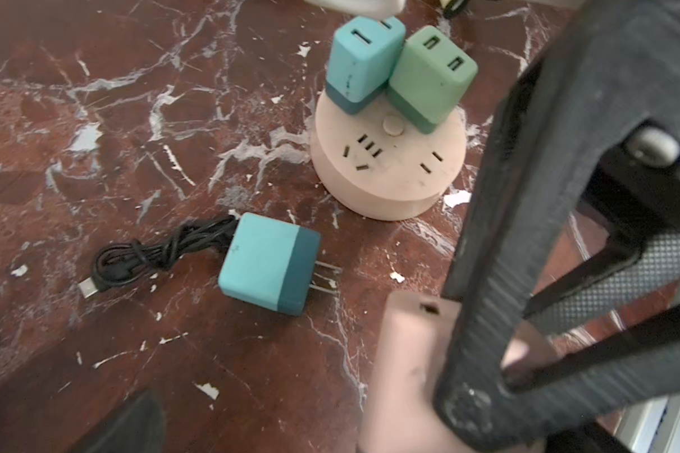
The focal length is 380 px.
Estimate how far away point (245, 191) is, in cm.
23.6
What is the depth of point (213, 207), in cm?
22.8
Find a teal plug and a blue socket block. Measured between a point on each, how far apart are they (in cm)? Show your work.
Teal plug: pixel (266, 275), depth ~ 19.2 cm
Blue socket block: pixel (367, 44), depth ~ 20.8 cm
Difference in the image plane ~ 12.7 cm
Depth difference = 20.8 - 19.2 = 1.6 cm
Distance = sqrt(difference in the image plane**2 + depth difference**2) = sqrt(12.7**2 + 1.6**2) = 12.8 cm
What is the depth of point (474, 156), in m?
0.284
